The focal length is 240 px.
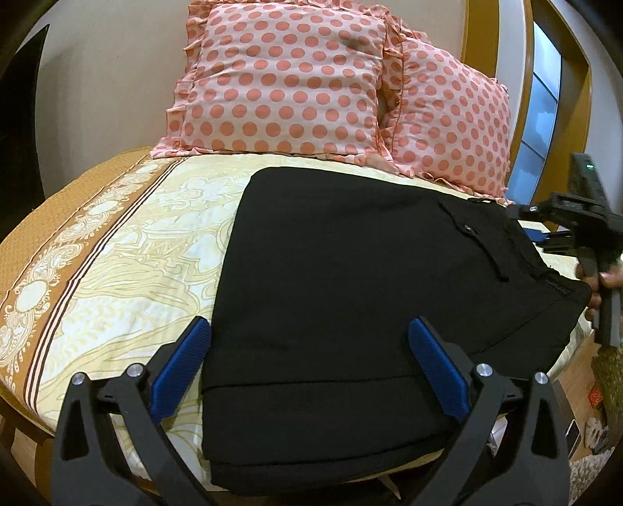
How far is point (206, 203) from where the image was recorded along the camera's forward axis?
0.764ft

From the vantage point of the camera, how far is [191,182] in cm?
27.6

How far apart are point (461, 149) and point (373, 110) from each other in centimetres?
22.7

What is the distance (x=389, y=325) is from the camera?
0.399ft

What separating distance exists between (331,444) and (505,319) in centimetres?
15.1

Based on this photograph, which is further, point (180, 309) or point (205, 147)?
point (205, 147)

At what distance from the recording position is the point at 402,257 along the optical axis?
0.540ft

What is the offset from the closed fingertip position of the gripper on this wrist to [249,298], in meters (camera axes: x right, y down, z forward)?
(-0.033, -0.011, -0.008)

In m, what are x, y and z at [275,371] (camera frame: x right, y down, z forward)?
(-0.015, 0.052, 0.095)

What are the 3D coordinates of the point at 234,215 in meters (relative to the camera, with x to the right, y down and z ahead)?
(-0.072, -0.038, 0.217)

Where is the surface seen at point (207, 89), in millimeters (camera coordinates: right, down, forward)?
(-201, -322, 351)

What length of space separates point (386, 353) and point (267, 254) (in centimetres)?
9.1

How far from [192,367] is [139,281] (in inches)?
3.28

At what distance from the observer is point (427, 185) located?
1.417 feet

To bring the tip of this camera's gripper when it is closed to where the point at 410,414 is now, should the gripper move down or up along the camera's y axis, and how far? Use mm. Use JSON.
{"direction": "down", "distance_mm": 33}

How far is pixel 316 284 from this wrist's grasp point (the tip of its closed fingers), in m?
0.019

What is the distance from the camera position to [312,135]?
1.377 feet

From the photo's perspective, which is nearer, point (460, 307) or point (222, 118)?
point (460, 307)

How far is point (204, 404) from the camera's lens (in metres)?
0.079

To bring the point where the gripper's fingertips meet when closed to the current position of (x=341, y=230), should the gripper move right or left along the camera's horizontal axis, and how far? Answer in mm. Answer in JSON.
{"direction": "right", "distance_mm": 23}

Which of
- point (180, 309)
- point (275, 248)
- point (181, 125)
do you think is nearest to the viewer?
point (180, 309)

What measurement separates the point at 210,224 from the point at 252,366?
143 mm

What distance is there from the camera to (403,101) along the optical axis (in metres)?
0.456

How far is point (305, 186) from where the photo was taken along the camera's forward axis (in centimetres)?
22.1

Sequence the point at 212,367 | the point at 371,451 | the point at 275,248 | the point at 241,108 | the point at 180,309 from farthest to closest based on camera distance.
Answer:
the point at 241,108 → the point at 275,248 → the point at 180,309 → the point at 212,367 → the point at 371,451

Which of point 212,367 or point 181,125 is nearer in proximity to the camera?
point 212,367

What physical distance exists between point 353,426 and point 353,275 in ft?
0.293
